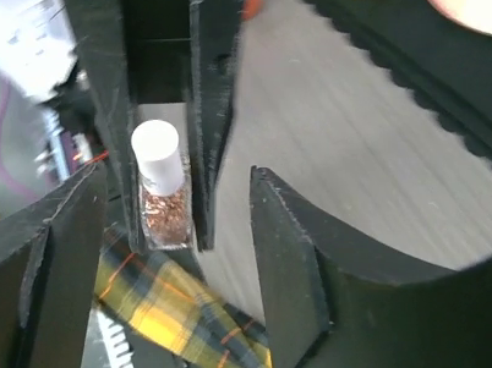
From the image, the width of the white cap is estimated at 14 millimeters.
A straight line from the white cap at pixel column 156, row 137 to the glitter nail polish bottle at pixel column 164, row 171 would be 12 millimeters long.
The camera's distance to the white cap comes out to 161 millimeters.
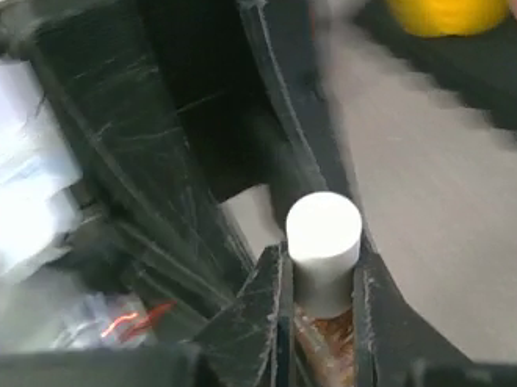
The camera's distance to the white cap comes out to 128 millimeters.
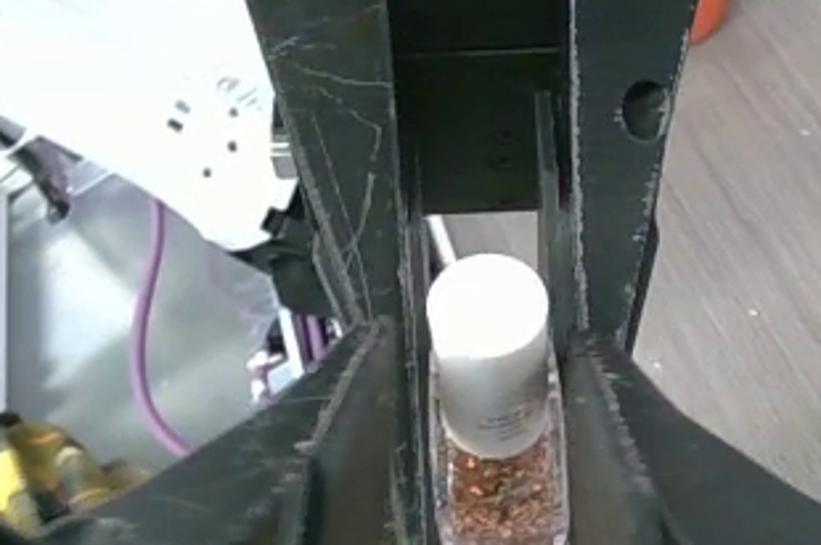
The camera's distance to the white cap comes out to 132 millimeters.
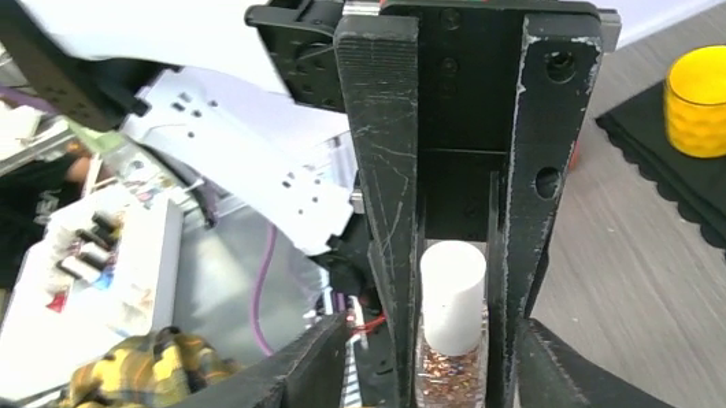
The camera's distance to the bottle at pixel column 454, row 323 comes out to 135 millimeters.
